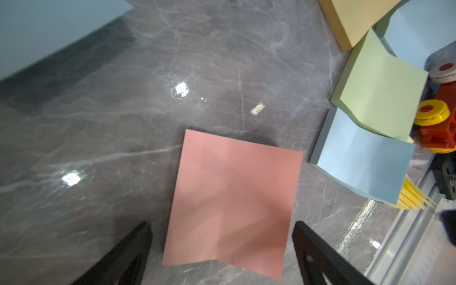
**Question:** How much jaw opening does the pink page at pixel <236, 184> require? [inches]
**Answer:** Maybe 2.8 in.

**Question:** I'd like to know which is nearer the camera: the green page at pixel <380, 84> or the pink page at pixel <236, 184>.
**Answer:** the pink page

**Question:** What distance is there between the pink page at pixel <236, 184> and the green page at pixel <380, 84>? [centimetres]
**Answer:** It comes to 17.2 cm.

